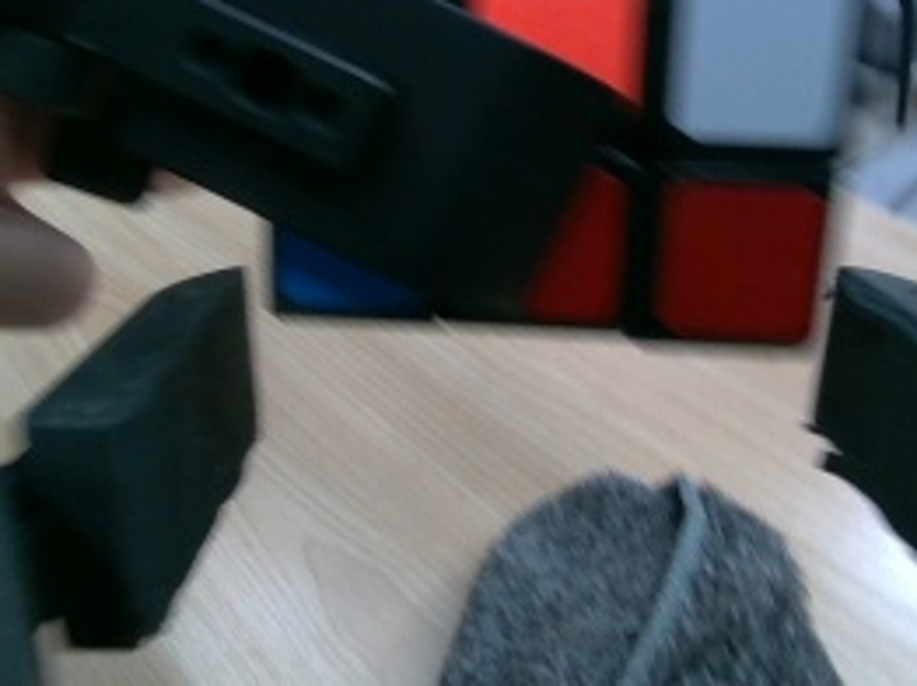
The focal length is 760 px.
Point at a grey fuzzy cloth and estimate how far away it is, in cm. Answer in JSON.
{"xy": [638, 589], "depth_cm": 17.0}
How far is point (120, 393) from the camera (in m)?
0.077
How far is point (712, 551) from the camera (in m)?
0.168
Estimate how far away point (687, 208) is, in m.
0.060
